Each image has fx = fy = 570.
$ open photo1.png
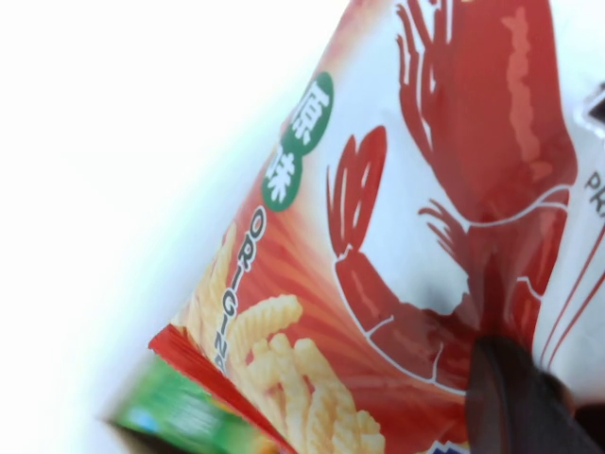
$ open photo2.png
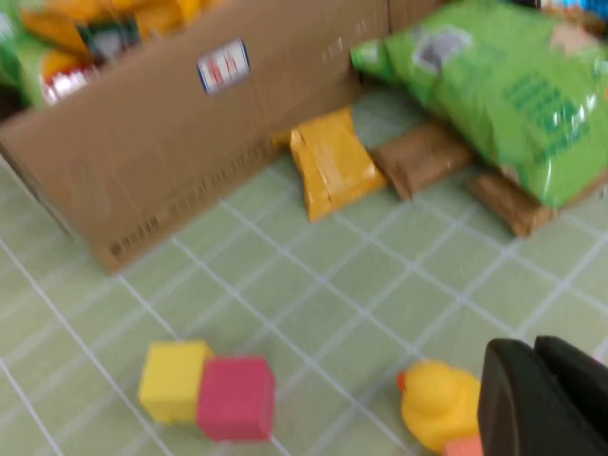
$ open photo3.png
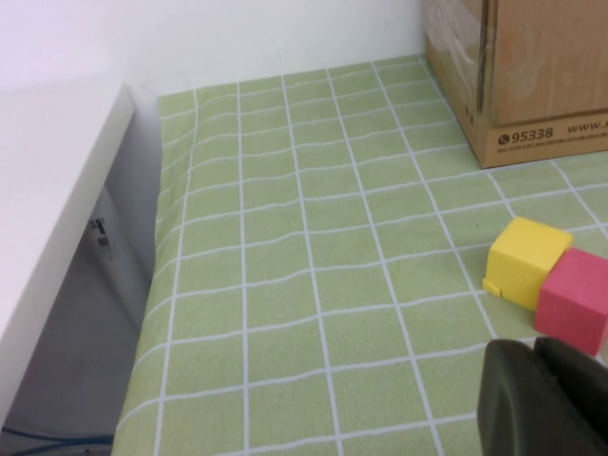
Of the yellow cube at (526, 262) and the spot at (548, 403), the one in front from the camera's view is the spot at (548, 403).
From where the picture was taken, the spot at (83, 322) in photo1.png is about 36.3 cm away.
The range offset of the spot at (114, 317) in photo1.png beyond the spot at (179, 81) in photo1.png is 5.0 cm.
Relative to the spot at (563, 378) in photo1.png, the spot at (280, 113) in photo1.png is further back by 26.9 cm.
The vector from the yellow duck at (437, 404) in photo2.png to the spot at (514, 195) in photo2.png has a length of 16.1 cm.
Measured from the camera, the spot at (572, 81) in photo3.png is 39.3 cm away.
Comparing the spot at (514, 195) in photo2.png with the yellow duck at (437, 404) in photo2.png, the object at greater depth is the spot at (514, 195) in photo2.png.
